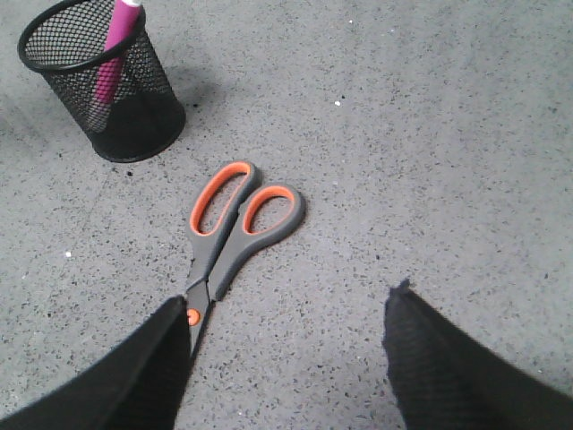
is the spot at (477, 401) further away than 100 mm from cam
No.
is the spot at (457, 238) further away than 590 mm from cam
No.
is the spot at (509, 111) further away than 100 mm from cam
Yes.
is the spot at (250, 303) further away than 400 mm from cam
No.
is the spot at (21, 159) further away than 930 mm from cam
No.
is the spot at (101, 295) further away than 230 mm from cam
Yes.
